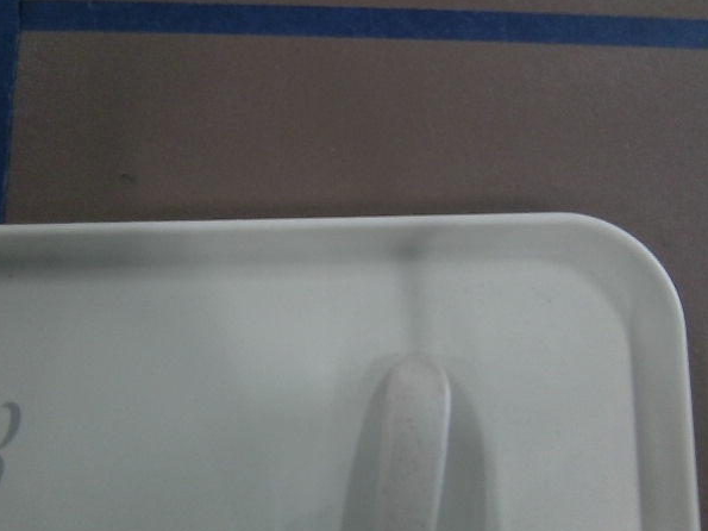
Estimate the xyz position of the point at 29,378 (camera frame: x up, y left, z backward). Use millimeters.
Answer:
(-32, 92, -155)

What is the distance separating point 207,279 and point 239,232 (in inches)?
0.70

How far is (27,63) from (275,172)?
0.083 metres

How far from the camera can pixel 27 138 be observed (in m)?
0.166

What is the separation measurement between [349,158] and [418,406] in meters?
0.076

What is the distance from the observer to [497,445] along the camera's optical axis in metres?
0.158

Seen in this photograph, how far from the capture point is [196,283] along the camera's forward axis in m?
0.160

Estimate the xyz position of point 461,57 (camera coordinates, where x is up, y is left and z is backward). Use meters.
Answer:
(0.065, -0.033, -0.173)

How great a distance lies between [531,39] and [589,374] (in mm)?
104

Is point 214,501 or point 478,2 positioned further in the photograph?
point 478,2

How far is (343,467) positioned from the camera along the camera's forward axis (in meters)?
0.156

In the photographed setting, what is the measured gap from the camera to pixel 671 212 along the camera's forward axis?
17.0 cm

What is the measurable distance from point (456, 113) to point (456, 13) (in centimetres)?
3.2

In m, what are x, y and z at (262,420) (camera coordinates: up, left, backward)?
(-0.044, 0.026, -0.156)

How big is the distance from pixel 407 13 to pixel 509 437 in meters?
0.132

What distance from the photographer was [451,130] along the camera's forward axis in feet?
0.559

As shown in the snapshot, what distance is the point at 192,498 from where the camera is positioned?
0.153m

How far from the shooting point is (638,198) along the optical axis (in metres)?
0.170

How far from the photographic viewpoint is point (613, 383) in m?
0.161
